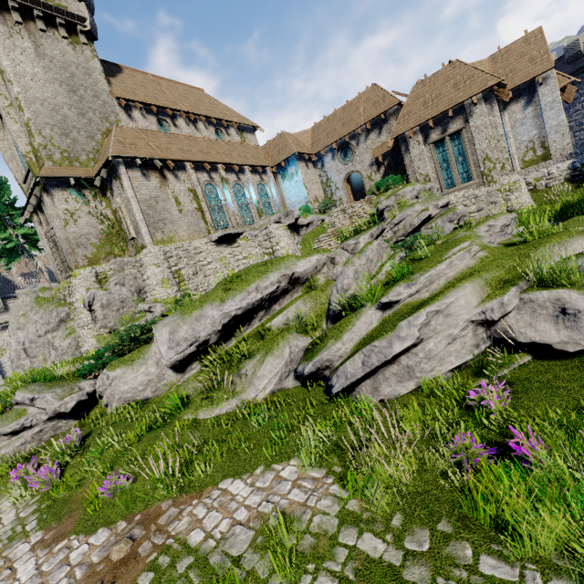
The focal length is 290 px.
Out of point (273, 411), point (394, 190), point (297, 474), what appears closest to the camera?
point (297, 474)

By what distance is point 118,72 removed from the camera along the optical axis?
24438mm

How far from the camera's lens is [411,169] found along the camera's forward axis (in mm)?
21891

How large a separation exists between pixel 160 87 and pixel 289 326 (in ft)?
93.9

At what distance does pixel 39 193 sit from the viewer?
18.1 meters

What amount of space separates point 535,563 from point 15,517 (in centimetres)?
1011

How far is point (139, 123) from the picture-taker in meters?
22.6

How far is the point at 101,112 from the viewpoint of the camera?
68.4 feet

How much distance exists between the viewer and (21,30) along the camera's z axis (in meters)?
18.1

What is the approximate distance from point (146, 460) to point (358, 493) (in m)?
5.20

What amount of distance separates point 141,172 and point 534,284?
21276mm

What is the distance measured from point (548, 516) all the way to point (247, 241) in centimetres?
2006

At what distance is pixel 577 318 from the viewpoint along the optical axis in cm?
503

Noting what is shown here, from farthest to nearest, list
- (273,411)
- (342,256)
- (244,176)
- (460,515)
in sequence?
1. (244,176)
2. (342,256)
3. (273,411)
4. (460,515)

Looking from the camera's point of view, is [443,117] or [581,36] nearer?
[443,117]

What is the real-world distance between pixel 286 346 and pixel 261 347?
40.2 inches

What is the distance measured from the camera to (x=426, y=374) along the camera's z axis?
20.8 ft

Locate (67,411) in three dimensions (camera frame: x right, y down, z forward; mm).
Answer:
(-7342, 3887, 9531)

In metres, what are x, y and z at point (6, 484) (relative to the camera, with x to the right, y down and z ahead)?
(-7.98, 5.40, 8.17)

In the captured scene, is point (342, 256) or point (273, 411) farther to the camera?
point (342, 256)

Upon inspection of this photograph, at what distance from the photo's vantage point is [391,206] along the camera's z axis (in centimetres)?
1844

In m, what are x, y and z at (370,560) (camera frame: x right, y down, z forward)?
(0.94, 3.25, 3.53)

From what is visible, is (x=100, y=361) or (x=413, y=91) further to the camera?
(x=413, y=91)
